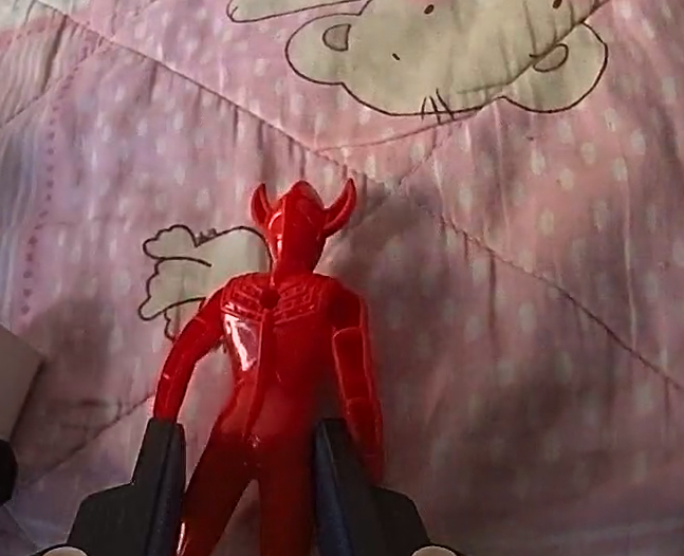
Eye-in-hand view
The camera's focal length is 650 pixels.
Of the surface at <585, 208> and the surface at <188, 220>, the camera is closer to the surface at <585, 208>.
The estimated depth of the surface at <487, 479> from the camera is 0.118 meters.
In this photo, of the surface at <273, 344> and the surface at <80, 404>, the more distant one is the surface at <80, 404>.
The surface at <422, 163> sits 0.147 meters from the camera.
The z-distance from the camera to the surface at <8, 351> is 0.145 meters.
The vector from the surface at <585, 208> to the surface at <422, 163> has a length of 0.038 meters.
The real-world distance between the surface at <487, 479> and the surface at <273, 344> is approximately 0.048 meters.
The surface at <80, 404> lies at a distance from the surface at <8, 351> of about 0.022 meters.
